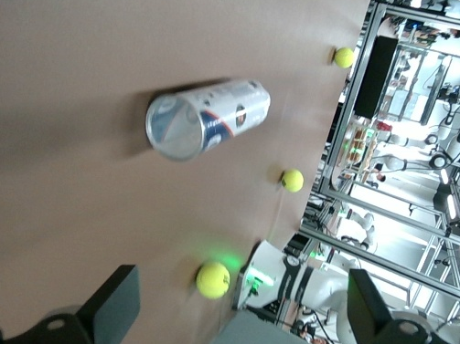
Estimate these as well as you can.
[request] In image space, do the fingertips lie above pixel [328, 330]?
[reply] yes
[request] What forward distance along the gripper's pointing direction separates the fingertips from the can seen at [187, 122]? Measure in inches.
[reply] approx. 9.3 in
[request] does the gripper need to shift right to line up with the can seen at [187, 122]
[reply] no
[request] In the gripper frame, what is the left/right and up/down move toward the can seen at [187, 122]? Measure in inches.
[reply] left by 3.1 in and up by 3.0 in
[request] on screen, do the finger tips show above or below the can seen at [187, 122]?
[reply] below
